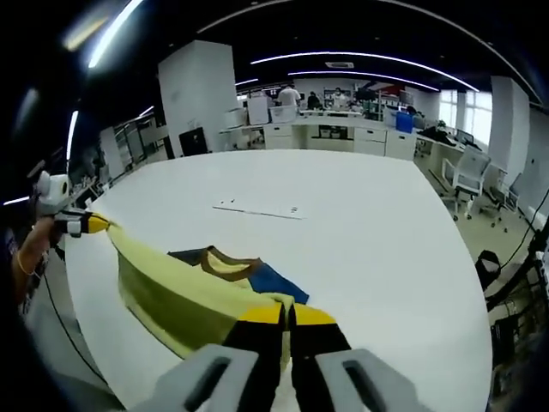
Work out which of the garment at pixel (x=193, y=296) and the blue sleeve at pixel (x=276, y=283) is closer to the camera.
the garment
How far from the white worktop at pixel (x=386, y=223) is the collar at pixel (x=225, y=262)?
379mm
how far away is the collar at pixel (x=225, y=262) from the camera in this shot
339mm
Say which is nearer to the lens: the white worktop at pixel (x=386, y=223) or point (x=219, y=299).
point (x=219, y=299)
